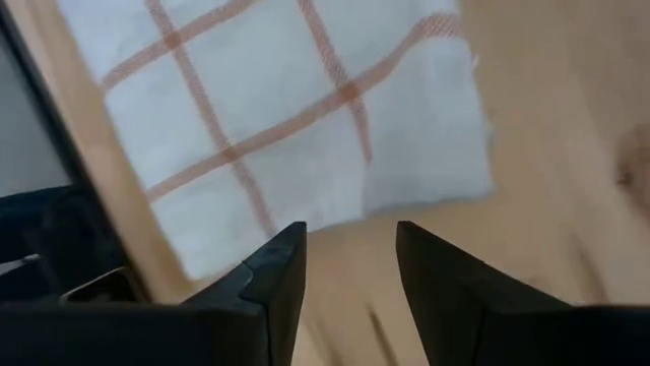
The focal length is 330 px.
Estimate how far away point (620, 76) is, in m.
0.147
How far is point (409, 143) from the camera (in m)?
0.169
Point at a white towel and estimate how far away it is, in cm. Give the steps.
Pixel: (295, 105)
Edge pixels: (121, 141), (464, 40)
Apparent span = sqrt((464 - 121)**2 + (141 - 40)**2) = 358 px
Physical span ~ 20.2 cm
Distance from the camera = focal length * physical span / apparent span = 330 * 20.2 / 358 = 18.6 cm
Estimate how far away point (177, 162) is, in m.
0.197
